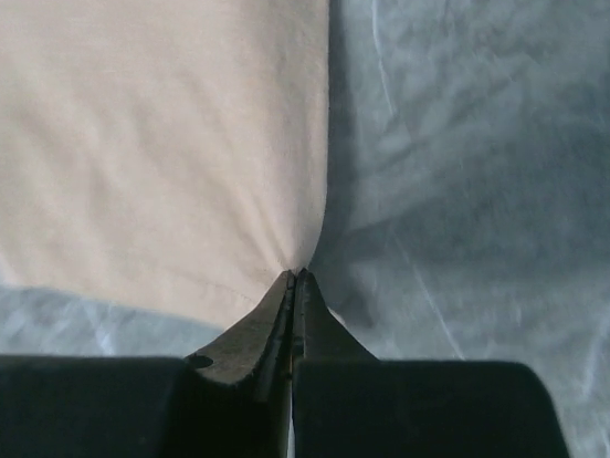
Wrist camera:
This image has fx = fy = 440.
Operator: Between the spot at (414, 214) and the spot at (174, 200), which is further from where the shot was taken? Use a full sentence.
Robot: Of the spot at (174, 200) and the spot at (414, 214), the one farther from the camera is the spot at (174, 200).
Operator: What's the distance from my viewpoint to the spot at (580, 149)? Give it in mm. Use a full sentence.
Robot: The estimated depth of the spot at (580, 149) from the camera is 121 millimetres.
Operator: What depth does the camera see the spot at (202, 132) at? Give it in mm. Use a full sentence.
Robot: The distance from the camera to the spot at (202, 132) is 151 millimetres.
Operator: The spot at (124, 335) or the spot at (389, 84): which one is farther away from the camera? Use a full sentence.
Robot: Comparing the spot at (124, 335) with the spot at (389, 84), the object at greater depth is the spot at (124, 335).
